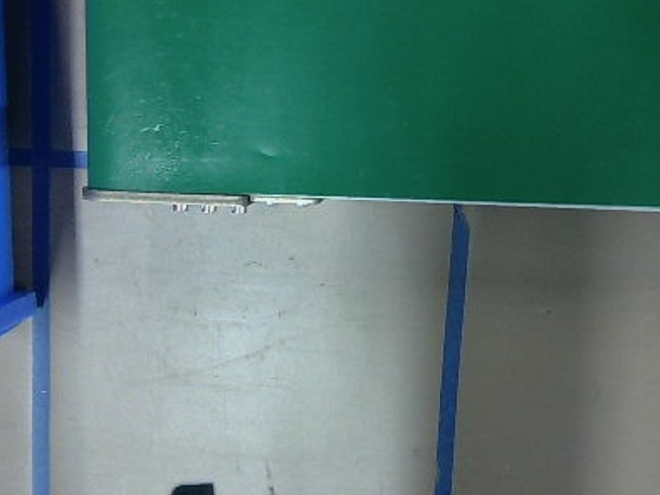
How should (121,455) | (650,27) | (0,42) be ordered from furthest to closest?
(121,455) > (0,42) > (650,27)

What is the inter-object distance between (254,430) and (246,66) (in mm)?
220

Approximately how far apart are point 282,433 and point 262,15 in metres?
0.24

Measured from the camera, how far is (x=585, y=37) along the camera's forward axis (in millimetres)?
351

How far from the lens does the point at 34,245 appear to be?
464mm

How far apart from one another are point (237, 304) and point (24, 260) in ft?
0.41

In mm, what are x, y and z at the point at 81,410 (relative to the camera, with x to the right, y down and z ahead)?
(-146, 96, 479)

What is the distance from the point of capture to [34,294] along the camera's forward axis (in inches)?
18.36

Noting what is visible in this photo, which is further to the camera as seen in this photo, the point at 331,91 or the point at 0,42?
the point at 0,42

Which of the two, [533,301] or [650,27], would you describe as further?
[533,301]

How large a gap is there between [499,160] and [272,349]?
0.18 metres

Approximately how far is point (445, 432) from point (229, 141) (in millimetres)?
216

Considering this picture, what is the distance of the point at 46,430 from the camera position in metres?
0.48

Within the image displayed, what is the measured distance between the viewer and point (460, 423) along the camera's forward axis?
1.509ft

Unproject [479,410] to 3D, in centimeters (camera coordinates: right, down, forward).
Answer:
(8.8, 9.6, 45.7)

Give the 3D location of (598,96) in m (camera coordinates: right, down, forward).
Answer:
(0.126, -0.071, 0.355)

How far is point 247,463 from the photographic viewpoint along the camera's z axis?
1.561 ft

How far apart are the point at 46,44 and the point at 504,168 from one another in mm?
264

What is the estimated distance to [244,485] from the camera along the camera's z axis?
47.8 centimetres

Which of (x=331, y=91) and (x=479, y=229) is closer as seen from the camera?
(x=331, y=91)

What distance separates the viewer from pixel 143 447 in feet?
1.57

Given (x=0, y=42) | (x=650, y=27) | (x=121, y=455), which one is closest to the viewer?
(x=650, y=27)

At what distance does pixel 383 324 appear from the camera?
0.45 meters
